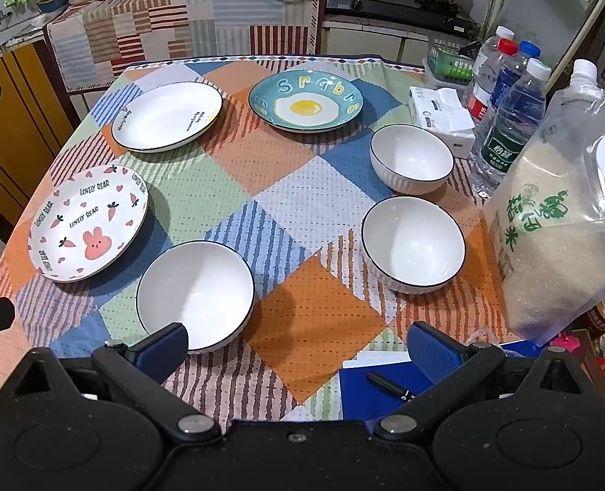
How much distance separates the camera from pixel (231, 374)? Measure in centimeters. 32.6 centimetres
Which is nearest the camera out of the pen at (384, 384) and the teal egg plate at (305, 100)? The pen
Check: pixel (339, 201) nearer than 29 centimetres to camera? Reply YES or NO. NO
How far is the rice bag at (572, 232) from me, looking through this camera? Measure in centimeters. 26.8 centimetres
Estimate how far from the lens the plain white plate at (166, 115) is. Measure in centimeters. 56.5 centimetres
In terms of depth, which comes first from the camera: the rabbit plate at (89, 222) or pixel (28, 343)? Pixel (28, 343)
what's the real distance the tissue box at (441, 115) to the rabbit plate at (89, 222)
Measure in centimeters. 56.9 centimetres
